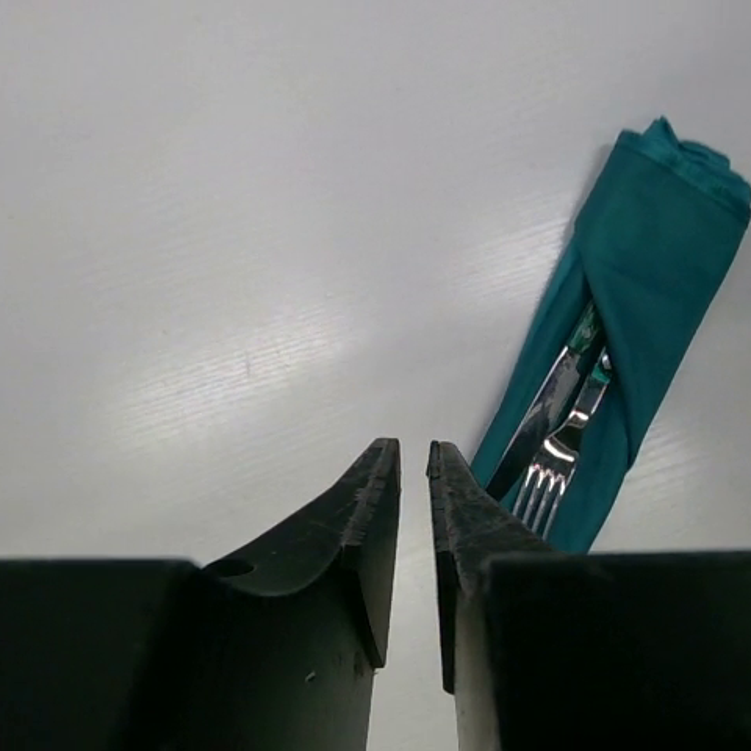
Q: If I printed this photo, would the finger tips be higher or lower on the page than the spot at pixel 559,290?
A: In the photo, the finger tips appear lower than the spot at pixel 559,290.
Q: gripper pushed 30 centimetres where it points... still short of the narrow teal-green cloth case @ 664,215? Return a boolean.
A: False
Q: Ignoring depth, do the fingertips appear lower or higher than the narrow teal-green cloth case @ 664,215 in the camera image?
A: In the camera image, the fingertips appear lower than the narrow teal-green cloth case @ 664,215.
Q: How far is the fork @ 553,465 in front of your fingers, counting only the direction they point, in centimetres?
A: It's 9.8 centimetres.
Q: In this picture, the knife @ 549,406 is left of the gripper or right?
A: Pretty sure it's right.
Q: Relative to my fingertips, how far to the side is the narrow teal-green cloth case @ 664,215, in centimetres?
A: Around 12.6 centimetres right.
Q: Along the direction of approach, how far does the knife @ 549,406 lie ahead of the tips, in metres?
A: 0.124 metres or so.
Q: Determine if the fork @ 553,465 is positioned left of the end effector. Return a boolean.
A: False
